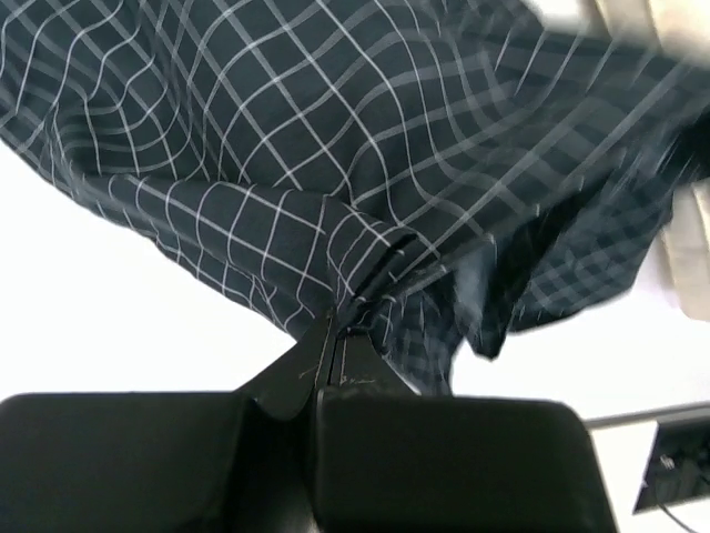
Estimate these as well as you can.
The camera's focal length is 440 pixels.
- What distance separates pixel column 166, row 332 from the camera? I need it in cm. Format: JSON
- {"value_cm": 30.8}
- Need the farther of the pillowcase at pixel column 333, row 133 and pixel column 604, row 344 from the camera. Format: JSON
- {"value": "pixel column 604, row 344"}
- Need the closer of pixel column 264, row 464 and pixel column 482, row 368 to the camera. Format: JSON
- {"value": "pixel column 264, row 464"}
- I need to know: is pixel column 663, row 392 nearer the camera than pixel column 56, row 253 is? Format: JSON
- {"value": false}
- Give the 3D distance separating the pillowcase at pixel column 333, row 133 and pixel column 56, row 253. I need it in cm. Format: JSON
- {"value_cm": 19.5}
